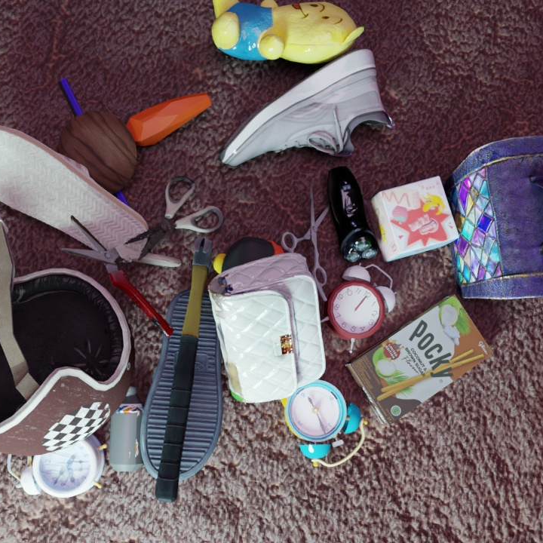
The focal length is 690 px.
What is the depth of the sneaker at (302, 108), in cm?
99.5
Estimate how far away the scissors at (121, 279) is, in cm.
90.8
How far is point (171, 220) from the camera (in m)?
0.95
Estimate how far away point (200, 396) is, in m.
0.89
